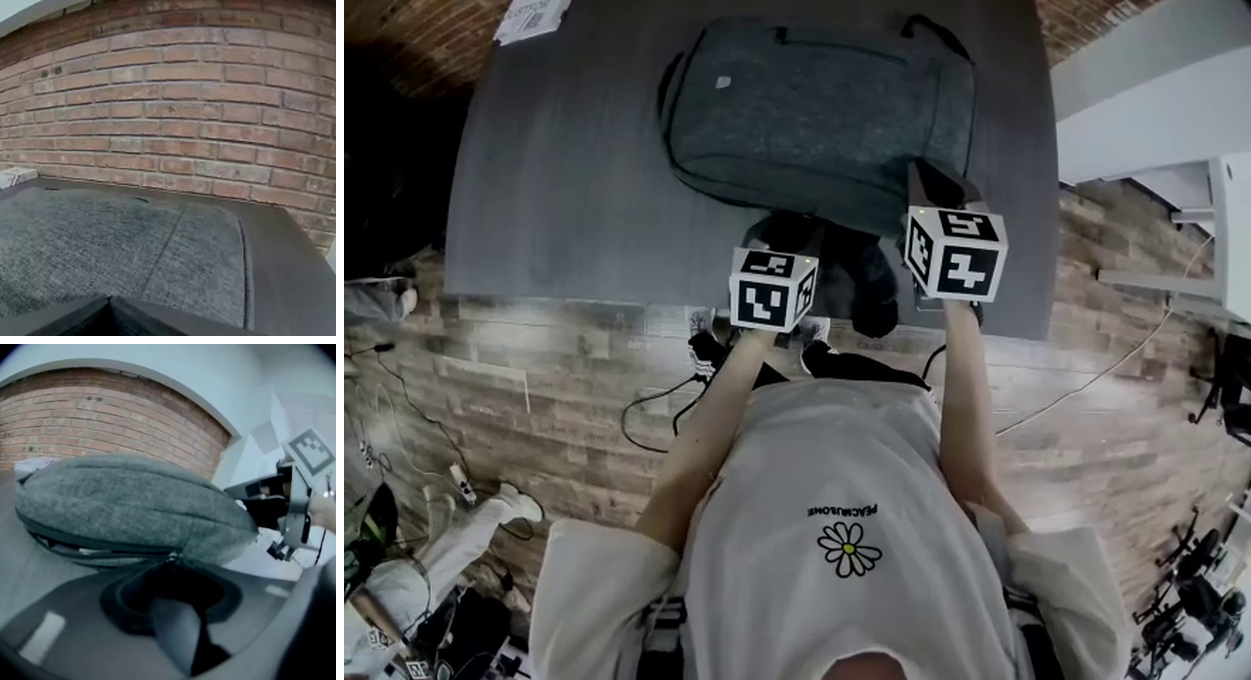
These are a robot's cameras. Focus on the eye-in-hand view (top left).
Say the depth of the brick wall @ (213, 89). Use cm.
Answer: 59.8 centimetres.
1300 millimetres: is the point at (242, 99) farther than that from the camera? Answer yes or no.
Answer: No.
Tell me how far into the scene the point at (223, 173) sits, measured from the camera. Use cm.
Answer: 63.7 centimetres.
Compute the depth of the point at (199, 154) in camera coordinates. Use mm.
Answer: 638 millimetres.
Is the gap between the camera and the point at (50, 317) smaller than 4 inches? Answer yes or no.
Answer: Yes.
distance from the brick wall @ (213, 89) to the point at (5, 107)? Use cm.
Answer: 88.7 centimetres.
